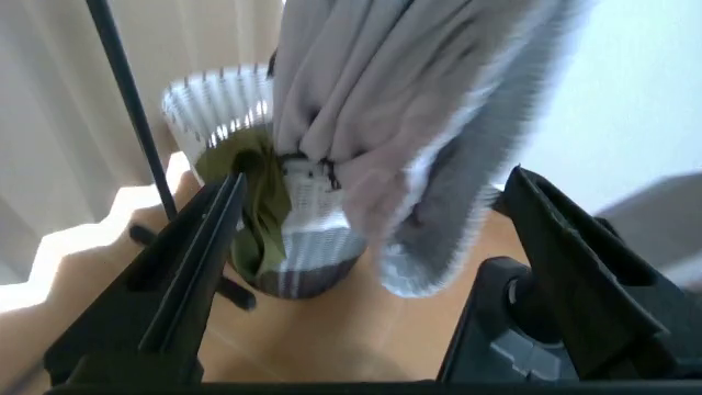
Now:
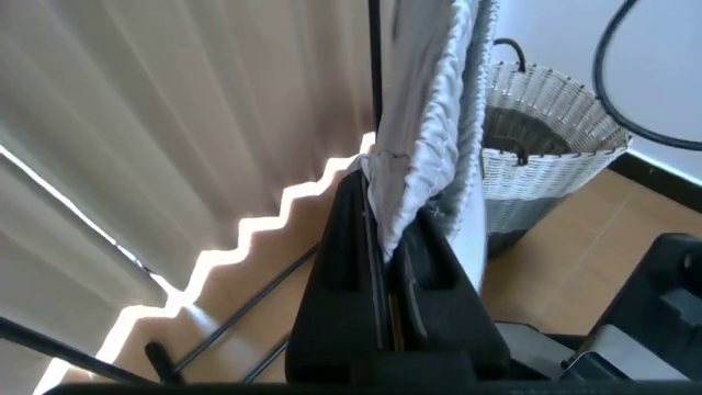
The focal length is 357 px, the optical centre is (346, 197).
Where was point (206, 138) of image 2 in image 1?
out of view
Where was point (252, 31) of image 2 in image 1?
out of view
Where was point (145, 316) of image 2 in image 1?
out of view
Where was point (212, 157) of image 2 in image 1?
out of view
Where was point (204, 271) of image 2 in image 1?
out of view
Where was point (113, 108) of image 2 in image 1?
out of view
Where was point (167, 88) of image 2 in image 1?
out of view
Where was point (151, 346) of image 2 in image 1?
out of view
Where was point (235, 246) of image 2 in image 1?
out of view
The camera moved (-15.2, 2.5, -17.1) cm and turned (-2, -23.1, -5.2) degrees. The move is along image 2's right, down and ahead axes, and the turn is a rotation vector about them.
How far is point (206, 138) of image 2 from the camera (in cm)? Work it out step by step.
Same point in image 1: out of view, so can't triangulate
Depth by eye ≈ 77.7 cm
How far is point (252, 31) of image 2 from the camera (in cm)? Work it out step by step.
Same point in image 1: out of view, so can't triangulate
Depth by eye ≈ 71.3 cm
